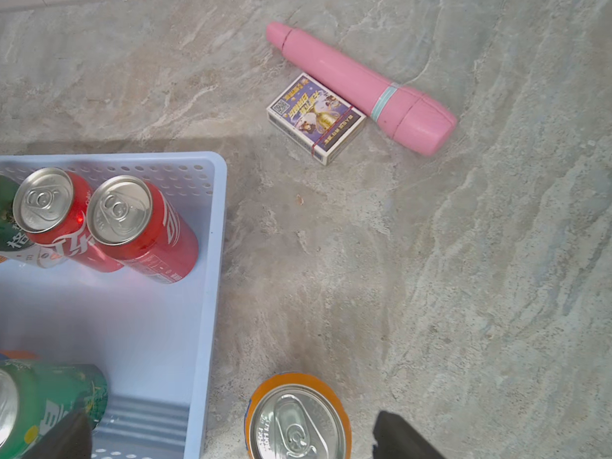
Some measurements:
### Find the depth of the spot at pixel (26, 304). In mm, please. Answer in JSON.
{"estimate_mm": 311}

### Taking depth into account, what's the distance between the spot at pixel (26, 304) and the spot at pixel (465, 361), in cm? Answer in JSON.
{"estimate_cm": 44.1}

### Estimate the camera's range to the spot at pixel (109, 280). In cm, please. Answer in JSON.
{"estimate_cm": 32.4}

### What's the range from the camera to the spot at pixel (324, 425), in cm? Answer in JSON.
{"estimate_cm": 20.2}

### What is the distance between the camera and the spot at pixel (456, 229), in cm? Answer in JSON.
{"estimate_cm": 35.5}

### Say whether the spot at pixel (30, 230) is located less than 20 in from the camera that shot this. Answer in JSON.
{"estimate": true}

